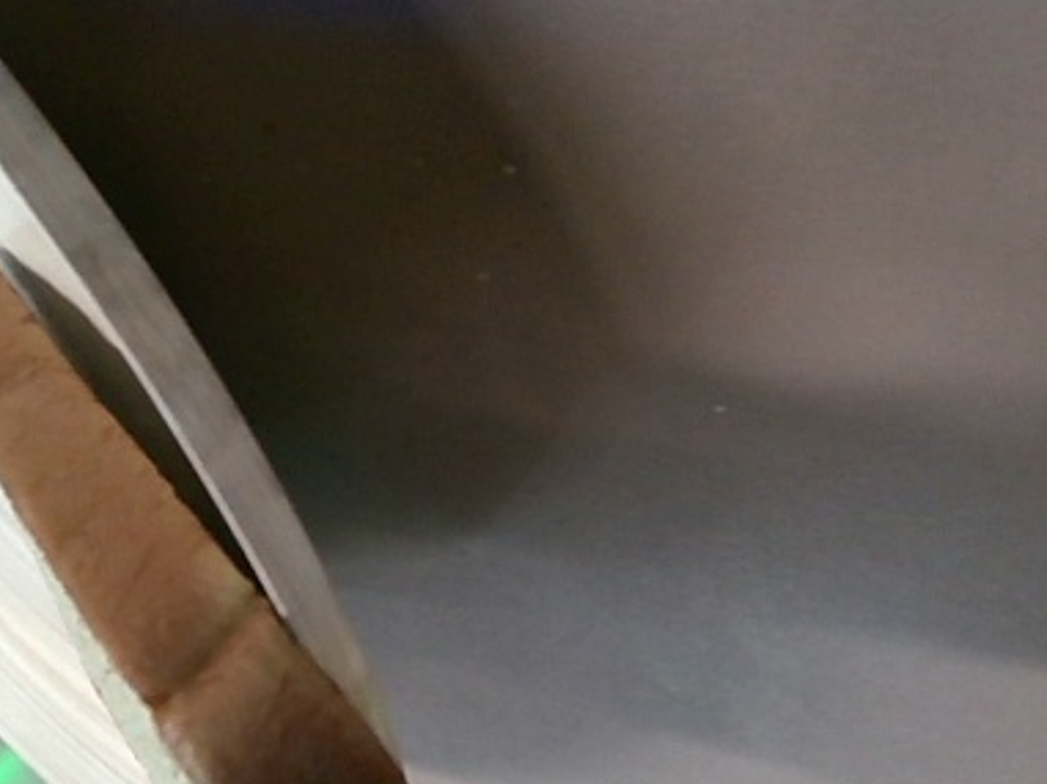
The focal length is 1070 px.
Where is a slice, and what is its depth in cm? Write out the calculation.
Position in the image: (174, 606)
Edges: (95, 637), (217, 545)
Size in pixels = √((217 − 95)² + (637 − 545)²) = 153 px
Real size ≈ 1.8 cm
Depth = focal length × real size ÷ size in pixels = 1070 × 1.8 ÷ 153 = 12.6 cm
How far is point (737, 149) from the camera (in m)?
0.139
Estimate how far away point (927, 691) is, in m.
0.186
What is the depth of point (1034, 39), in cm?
11.3
